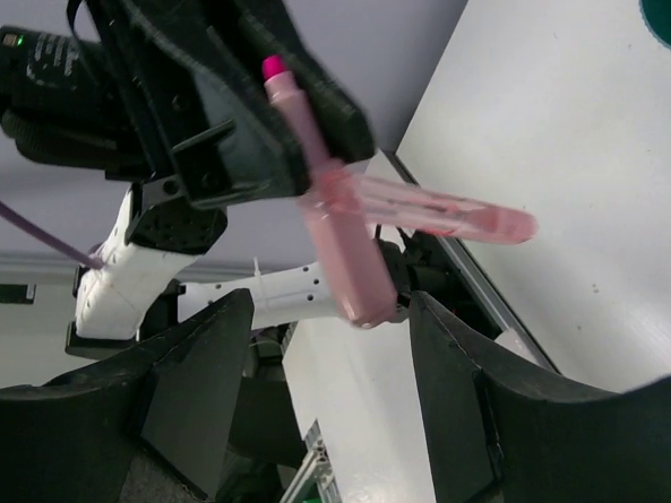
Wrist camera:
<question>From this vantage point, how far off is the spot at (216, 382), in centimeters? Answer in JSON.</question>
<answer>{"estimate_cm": 11.3}</answer>
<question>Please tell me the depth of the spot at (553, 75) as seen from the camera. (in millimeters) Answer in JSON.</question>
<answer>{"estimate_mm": 453}</answer>
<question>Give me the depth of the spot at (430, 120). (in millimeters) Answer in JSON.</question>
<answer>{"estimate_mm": 639}</answer>
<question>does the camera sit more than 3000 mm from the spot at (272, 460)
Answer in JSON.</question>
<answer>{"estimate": false}</answer>
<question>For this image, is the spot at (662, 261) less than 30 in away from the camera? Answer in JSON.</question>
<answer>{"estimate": true}</answer>
